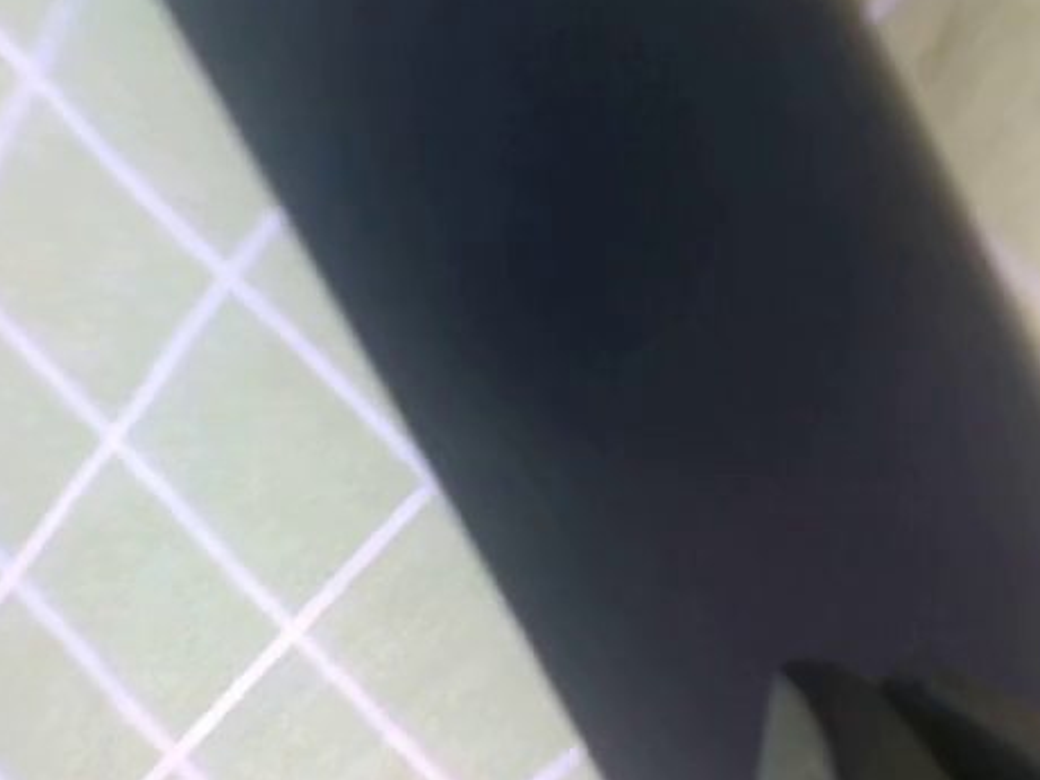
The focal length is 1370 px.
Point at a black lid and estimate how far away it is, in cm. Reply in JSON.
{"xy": [647, 383], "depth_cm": 20.1}
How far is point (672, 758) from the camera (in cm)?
21.7
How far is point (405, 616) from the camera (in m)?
0.231
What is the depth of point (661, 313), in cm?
19.6
